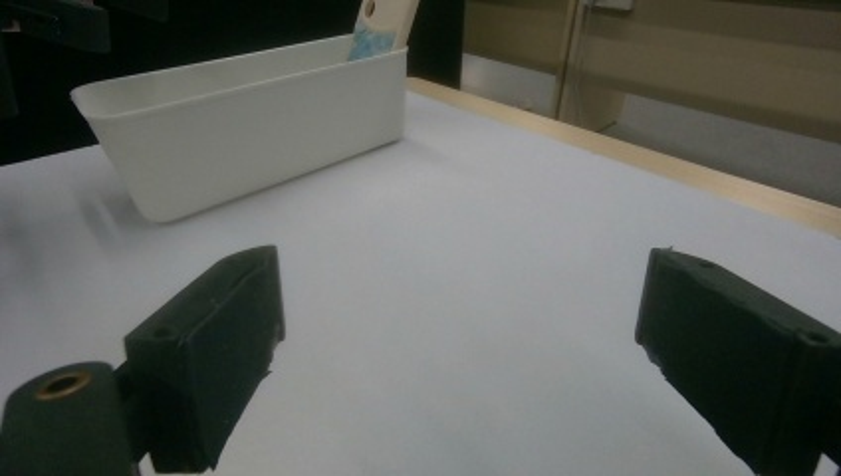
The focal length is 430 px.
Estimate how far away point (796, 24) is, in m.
1.183
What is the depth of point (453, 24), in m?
1.396
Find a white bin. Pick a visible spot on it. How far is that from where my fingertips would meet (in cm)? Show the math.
Where the fingertips would meet: at (454, 263), depth ≈ 11.2 cm
White bin: at (215, 127), depth ≈ 33.3 cm
Ahead = object depth - fingertip depth = 33.3 - 11.2 = 22.1 cm
Right of the fingertips ≈ -16.7 cm
Down from the fingertips ≈ -9.2 cm
Straight-line distance = √(ahead² + right² + down²) = √(22.1² + (-16.7)² + (-9.2)²) = 29.2 cm
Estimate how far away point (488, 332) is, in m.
0.254
